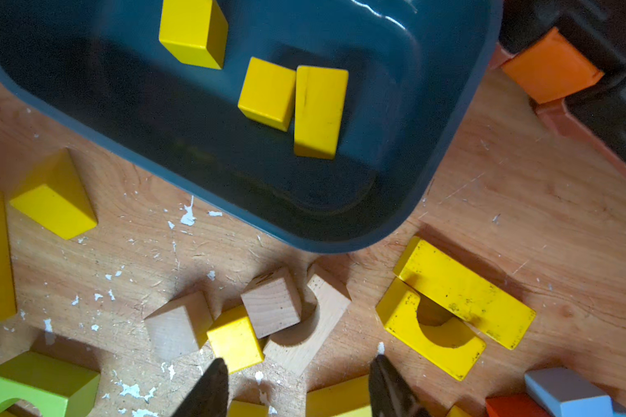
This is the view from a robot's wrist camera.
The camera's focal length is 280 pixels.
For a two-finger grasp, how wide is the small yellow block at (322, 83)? 2.8 cm.
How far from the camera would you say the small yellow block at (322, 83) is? 15.9 cm.
